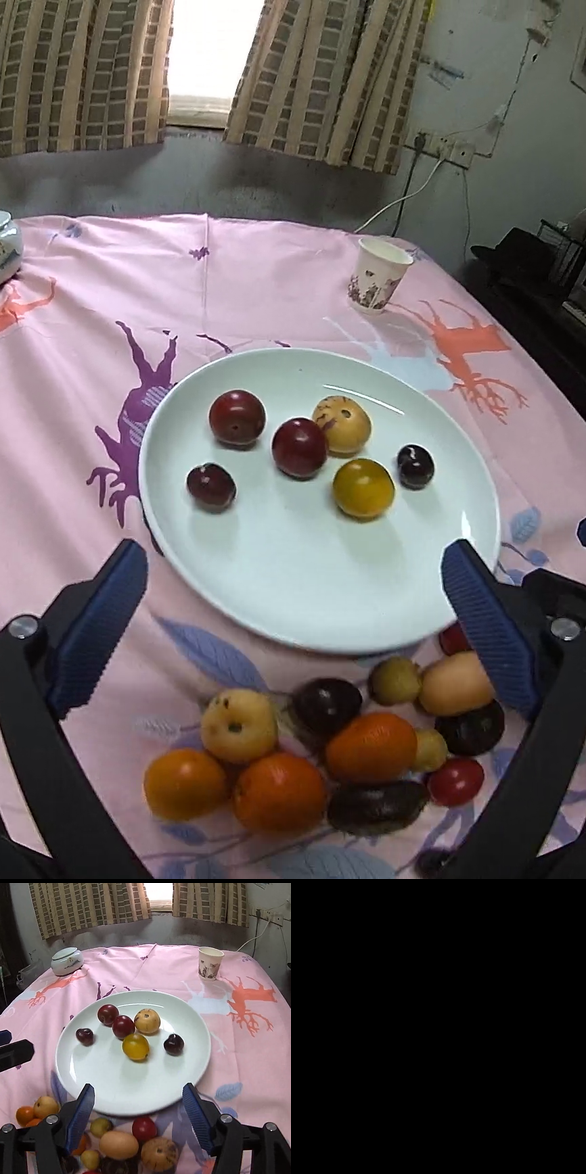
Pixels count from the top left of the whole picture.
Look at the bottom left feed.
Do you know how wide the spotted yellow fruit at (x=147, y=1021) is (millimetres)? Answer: 44 mm.
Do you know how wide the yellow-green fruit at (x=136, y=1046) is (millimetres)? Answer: 38 mm.
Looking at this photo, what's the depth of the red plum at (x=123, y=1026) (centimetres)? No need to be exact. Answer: 27 cm.
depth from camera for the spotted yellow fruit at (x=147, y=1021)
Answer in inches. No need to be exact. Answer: 11 in.
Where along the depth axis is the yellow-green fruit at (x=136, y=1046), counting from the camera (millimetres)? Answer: 239 mm.
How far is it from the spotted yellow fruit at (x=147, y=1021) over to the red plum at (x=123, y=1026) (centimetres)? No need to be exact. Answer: 4 cm.
